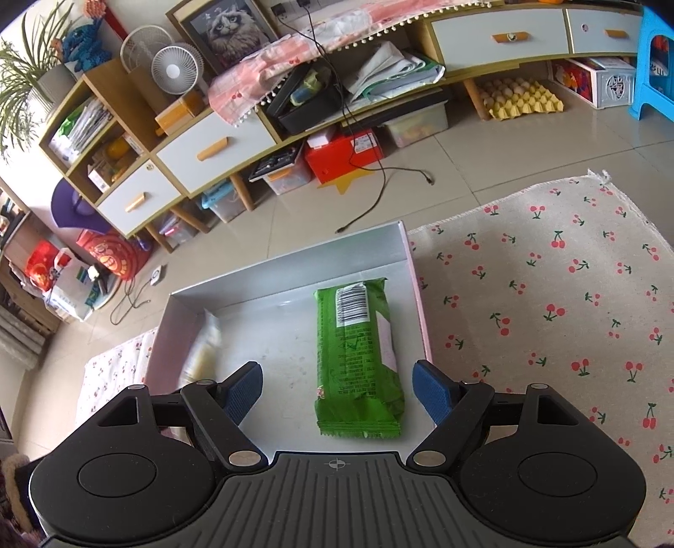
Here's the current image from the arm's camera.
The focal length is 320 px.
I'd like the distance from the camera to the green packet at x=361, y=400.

16.9 centimetres

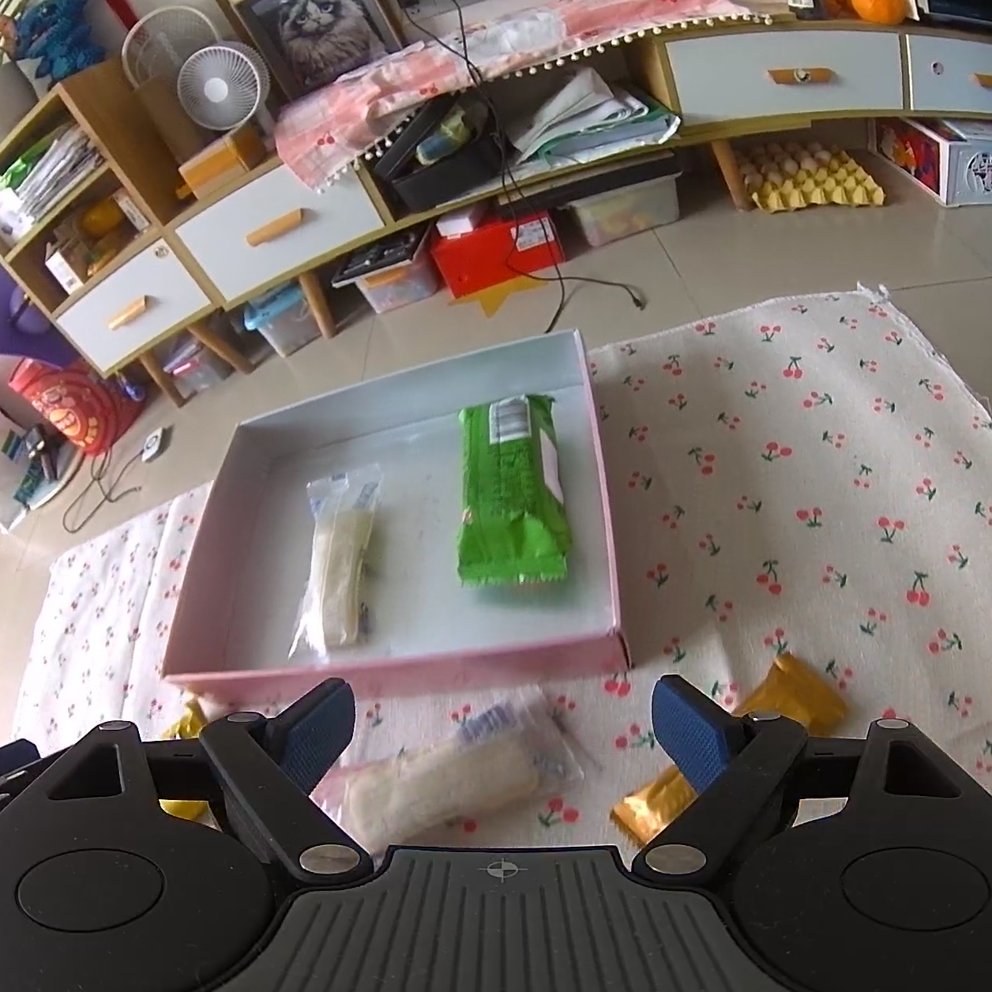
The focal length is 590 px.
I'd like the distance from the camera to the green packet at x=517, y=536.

27.3 centimetres

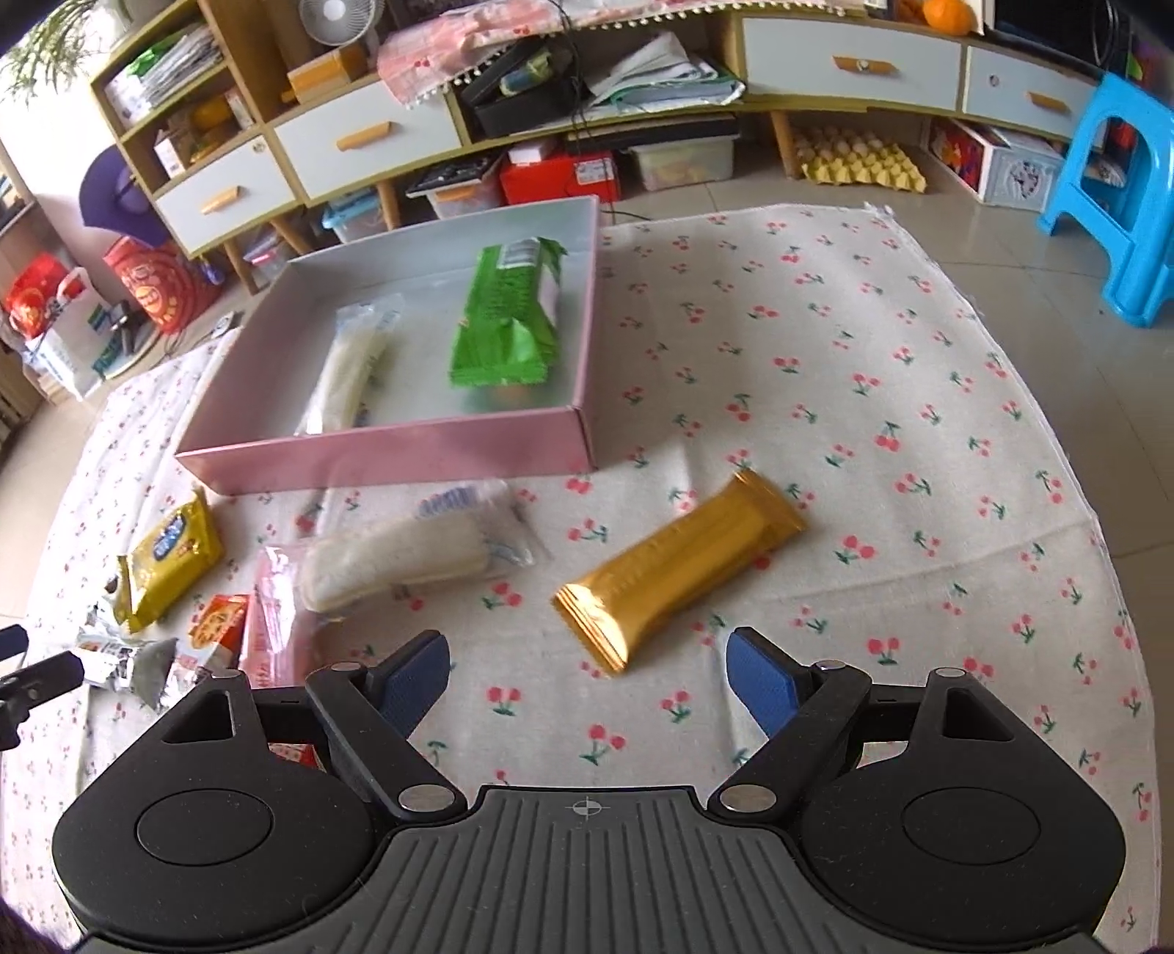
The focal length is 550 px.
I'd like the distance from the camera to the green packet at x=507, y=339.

26.3 centimetres

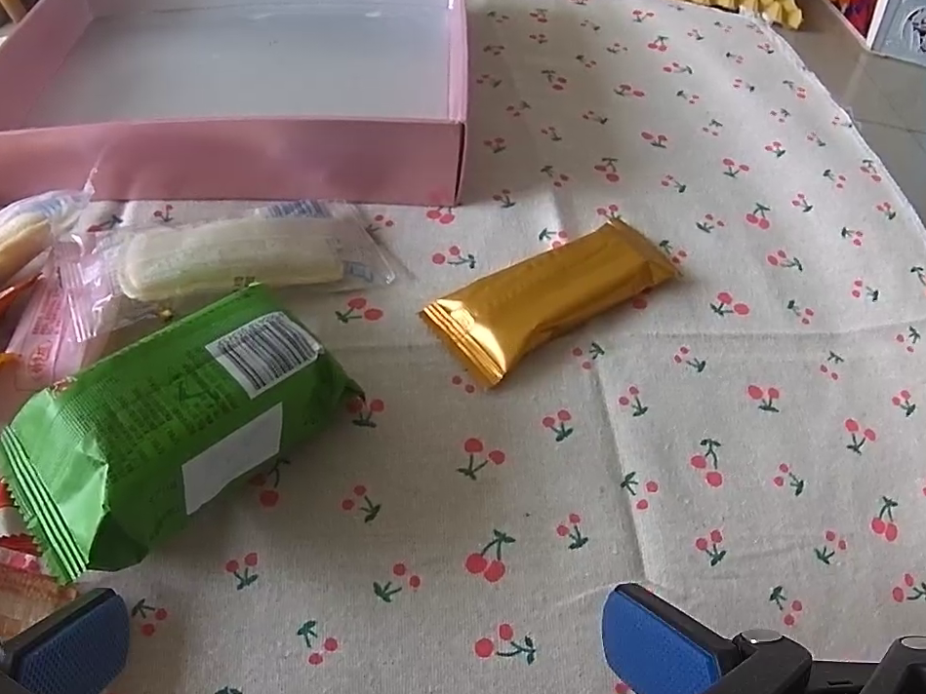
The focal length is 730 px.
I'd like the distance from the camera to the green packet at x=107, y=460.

17.6 centimetres

